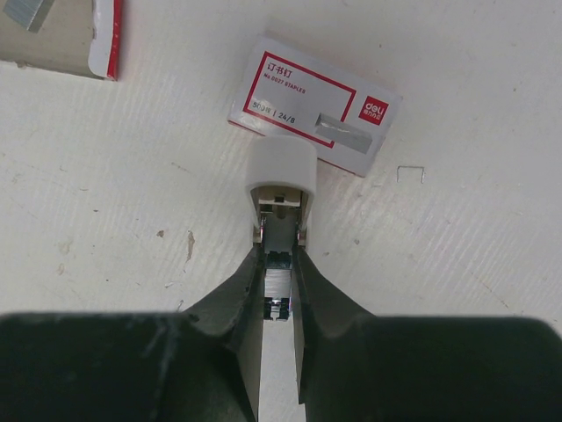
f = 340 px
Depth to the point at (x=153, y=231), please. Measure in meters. The point at (x=153, y=231) sits about 0.177 m away.
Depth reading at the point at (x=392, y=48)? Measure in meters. Approximately 0.154 m.
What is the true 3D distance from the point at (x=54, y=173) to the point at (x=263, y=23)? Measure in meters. Roughly 0.127 m.
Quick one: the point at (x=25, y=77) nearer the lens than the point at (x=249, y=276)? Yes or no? no
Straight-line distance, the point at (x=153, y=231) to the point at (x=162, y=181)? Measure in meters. About 0.027 m, straight-line.
